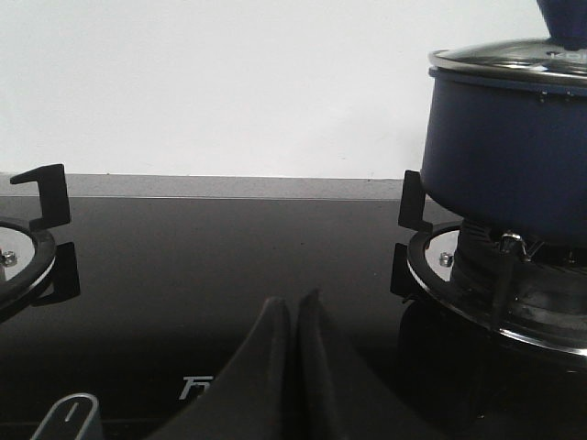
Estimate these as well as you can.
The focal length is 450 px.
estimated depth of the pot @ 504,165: 253 millimeters
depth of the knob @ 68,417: 180 millimeters
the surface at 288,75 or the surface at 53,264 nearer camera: the surface at 53,264
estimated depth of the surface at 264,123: 543 millimeters
